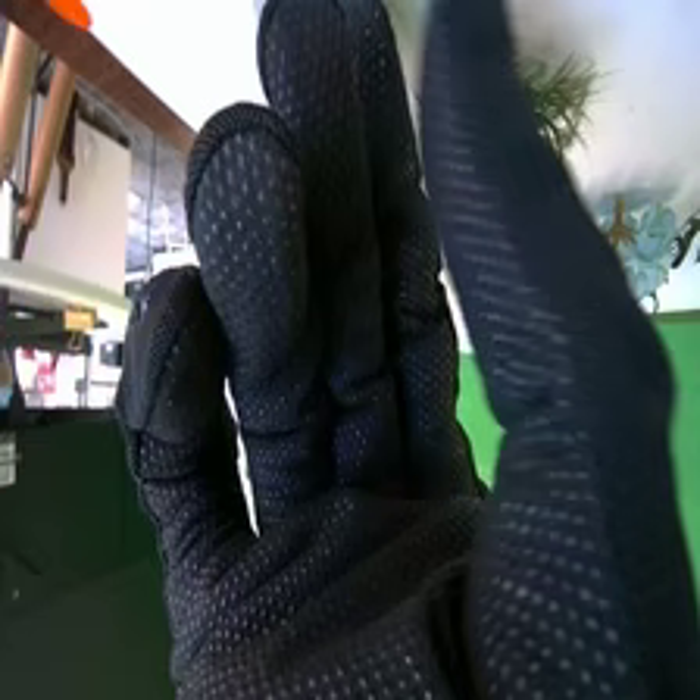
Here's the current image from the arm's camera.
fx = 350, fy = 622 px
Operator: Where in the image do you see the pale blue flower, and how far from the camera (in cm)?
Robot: (645,242), 18 centimeters
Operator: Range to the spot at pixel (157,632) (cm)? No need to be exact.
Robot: 66 centimeters
